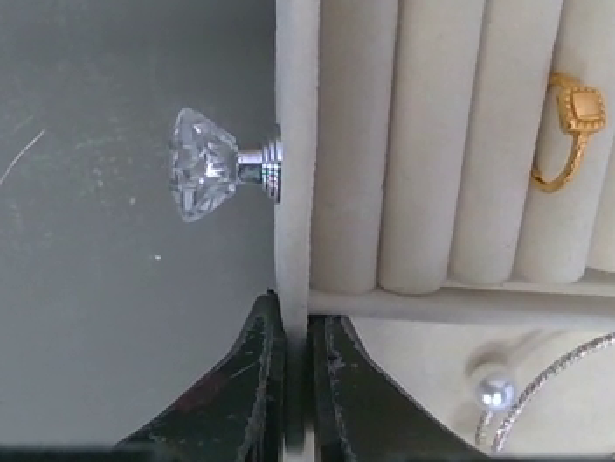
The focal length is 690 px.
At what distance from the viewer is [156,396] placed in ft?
0.798

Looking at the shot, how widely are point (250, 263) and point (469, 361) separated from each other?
0.074 meters

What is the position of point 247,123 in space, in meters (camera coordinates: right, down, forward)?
(-0.017, -0.031, 0.197)

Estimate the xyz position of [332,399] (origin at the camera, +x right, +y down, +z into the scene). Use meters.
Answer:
(0.003, 0.021, 0.087)

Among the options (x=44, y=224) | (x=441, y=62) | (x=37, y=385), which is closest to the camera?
(x=441, y=62)

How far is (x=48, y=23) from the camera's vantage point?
0.174 metres

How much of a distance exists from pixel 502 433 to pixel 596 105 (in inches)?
4.48

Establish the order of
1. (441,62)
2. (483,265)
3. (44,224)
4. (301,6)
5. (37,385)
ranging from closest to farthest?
(301,6) < (441,62) < (483,265) < (44,224) < (37,385)

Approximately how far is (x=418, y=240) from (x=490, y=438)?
86 millimetres

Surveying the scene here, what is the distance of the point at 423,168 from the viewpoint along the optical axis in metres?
0.163

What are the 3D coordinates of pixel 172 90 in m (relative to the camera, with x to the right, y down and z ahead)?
(-0.037, -0.039, 0.189)

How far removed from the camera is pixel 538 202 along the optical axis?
0.172 m

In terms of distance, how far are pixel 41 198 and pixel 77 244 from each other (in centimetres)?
1.8

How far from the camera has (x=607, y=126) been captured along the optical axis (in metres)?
0.161

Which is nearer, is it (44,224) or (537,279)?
(537,279)

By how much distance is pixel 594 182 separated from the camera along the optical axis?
0.551 ft

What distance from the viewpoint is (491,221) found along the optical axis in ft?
0.563

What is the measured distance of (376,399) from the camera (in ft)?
0.286

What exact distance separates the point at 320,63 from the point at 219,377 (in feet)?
0.261

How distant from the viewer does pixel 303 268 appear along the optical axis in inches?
4.99

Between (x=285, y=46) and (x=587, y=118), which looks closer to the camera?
(x=285, y=46)

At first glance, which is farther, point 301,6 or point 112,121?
point 112,121

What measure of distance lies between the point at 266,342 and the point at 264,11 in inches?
4.13
